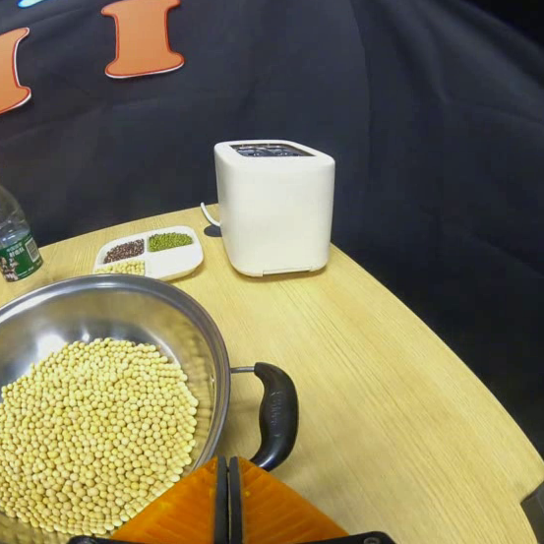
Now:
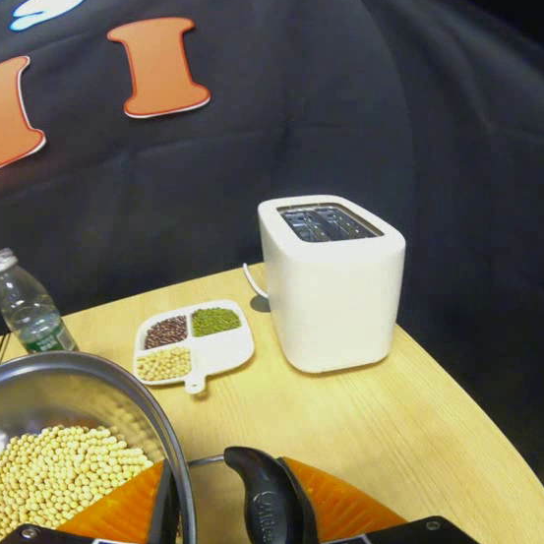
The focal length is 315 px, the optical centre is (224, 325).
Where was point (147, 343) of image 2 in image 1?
[106, 260]
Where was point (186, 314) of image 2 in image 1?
[144, 238]
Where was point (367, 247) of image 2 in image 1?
[304, 163]
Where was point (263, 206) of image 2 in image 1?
[219, 145]
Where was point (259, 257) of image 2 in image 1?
[214, 194]
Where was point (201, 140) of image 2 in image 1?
[171, 96]
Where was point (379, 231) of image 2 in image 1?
[316, 156]
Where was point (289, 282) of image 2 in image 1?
[236, 194]
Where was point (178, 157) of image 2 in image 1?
[149, 111]
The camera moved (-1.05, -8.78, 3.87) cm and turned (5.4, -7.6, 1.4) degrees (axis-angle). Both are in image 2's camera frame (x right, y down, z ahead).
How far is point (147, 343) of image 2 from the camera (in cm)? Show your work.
Same point in image 1: (106, 260)
Lens distortion: too large to triangulate
Estimated depth ≈ 43.2 cm
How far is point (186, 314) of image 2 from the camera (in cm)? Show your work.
Same point in image 1: (144, 238)
Lens distortion: too large to triangulate
Estimated depth ≈ 47.0 cm
